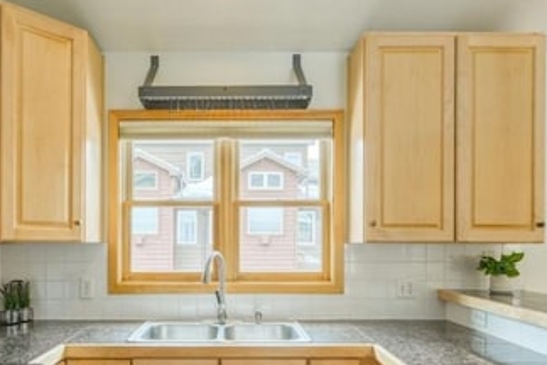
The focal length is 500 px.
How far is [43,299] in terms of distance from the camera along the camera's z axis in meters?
2.56

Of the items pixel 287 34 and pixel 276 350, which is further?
pixel 287 34

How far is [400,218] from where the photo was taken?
2.49 meters

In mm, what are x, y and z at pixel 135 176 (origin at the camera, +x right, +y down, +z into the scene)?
(-807, -29, 2837)

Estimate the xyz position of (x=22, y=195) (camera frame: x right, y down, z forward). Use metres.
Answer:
(-1.11, 0.06, 2.10)

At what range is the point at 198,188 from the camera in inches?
112

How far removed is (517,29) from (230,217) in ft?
6.00

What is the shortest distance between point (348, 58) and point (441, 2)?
0.51 meters

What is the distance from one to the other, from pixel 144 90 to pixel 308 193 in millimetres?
1079

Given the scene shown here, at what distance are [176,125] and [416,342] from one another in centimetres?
168

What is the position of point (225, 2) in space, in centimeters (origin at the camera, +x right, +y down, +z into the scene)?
(-26, -89, 260)

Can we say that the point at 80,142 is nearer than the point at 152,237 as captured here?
Yes

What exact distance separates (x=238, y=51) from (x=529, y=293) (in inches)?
79.7

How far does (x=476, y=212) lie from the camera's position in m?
2.52

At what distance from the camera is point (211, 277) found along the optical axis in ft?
8.88

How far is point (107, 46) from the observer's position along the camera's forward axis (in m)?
2.75

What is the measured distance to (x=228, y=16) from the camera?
267 cm

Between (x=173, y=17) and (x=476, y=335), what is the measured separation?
217 centimetres

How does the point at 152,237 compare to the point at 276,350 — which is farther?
the point at 152,237

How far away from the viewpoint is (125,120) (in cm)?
275

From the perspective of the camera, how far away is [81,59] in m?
2.38
